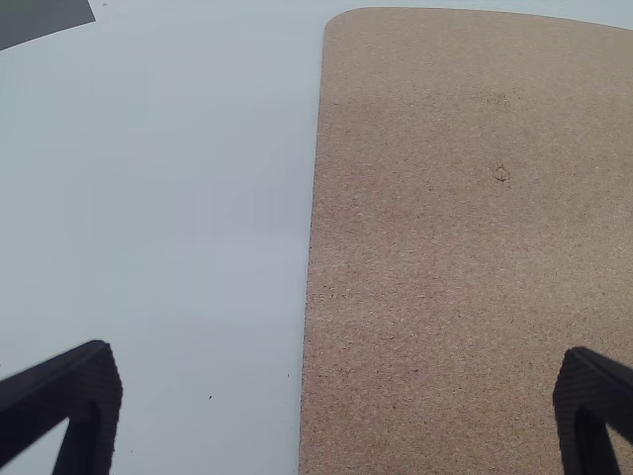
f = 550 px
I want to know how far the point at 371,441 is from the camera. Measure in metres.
0.261 m

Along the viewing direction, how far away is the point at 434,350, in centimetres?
28.4 cm

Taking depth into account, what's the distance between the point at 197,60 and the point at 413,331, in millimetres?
285 mm

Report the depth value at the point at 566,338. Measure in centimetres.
28.1 cm

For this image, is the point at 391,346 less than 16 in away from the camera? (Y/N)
Y

